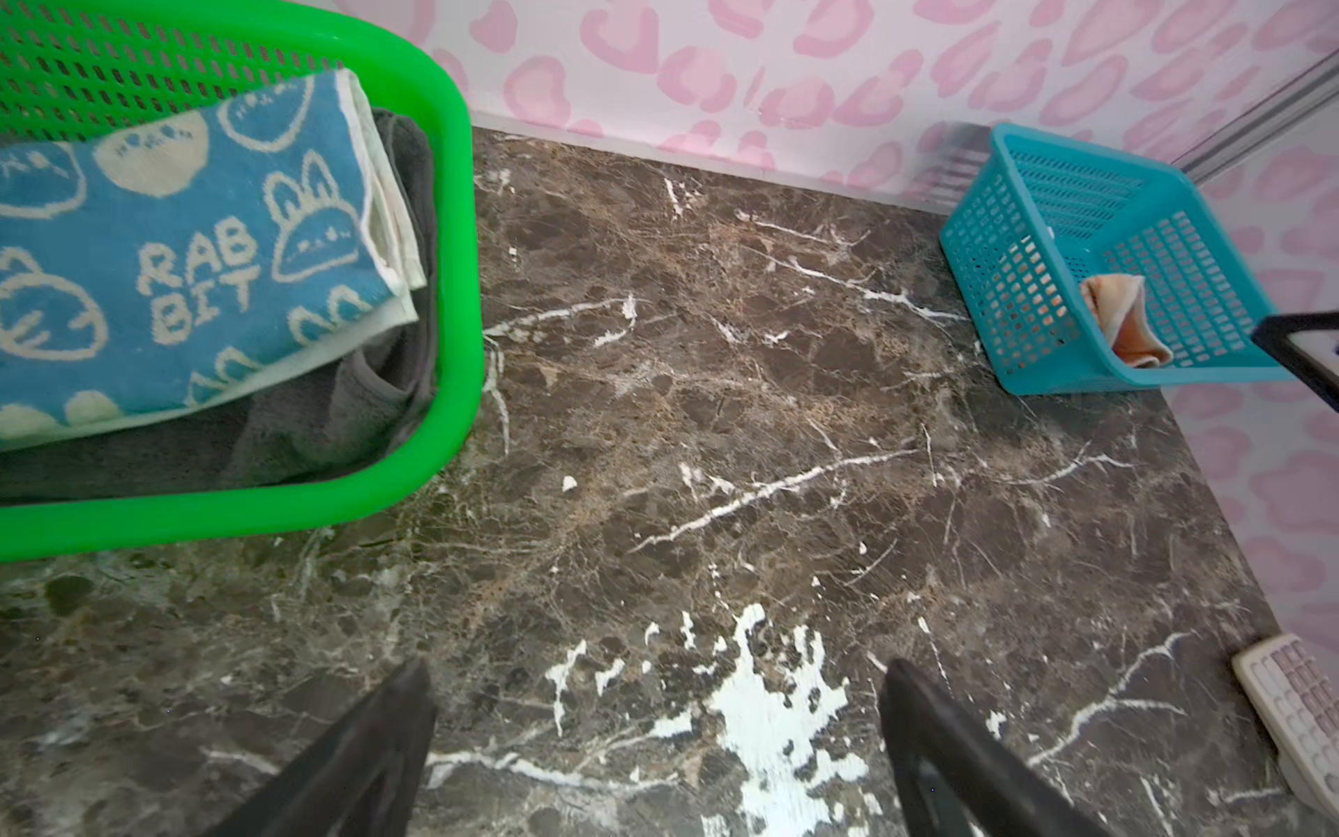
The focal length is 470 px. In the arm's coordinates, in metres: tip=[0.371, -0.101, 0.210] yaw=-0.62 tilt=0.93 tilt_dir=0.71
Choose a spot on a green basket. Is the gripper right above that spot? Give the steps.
Green basket: pixel (104, 65)
Where the gripper would land: (537, 661)
Gap right in the image ≈ -0.255 m
Gap up in the image ≈ 0.269 m
Image right, in the arm's axes = (cos(yaw), sin(yaw)) = (cos(-0.62), sin(-0.62)) = (0.814, -0.581)
Image up, in the arm's axes = (-sin(yaw), cos(yaw)) = (0.581, 0.814)
Move = gap right × image right + gap up × image up = -0.255 × (0.814, -0.581) + 0.269 × (0.581, 0.814) = (-0.051, 0.367) m
Target = tip + move = (0.371, -0.101) + (-0.051, 0.367) = (0.320, 0.266) m
Distance to move = √((-0.051)² + 0.367²) = 0.371 m
Lined up (within 0.02 m)? 0.371 ≥ 0.02, so no
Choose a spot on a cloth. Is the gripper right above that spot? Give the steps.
Cloth: pixel (211, 254)
Where the gripper would land: (537, 661)
Gap right in the image ≈ -0.179 m
Gap up in the image ≈ 0.172 m
Image right, in the arm's axes = (cos(yaw), sin(yaw)) = (cos(-0.62), sin(-0.62)) = (0.814, -0.581)
Image up, in the arm's axes = (-sin(yaw), cos(yaw)) = (0.581, 0.814)
Move = gap right × image right + gap up × image up = -0.179 × (0.814, -0.581) + 0.172 × (0.581, 0.814) = (-0.046, 0.244) m
Target = tip + move = (0.371, -0.101) + (-0.046, 0.244) = (0.325, 0.143) m
Distance to move = √((-0.046)² + 0.244²) = 0.248 m
Lined up (within 0.02 m)? 0.248 ≥ 0.02, so no
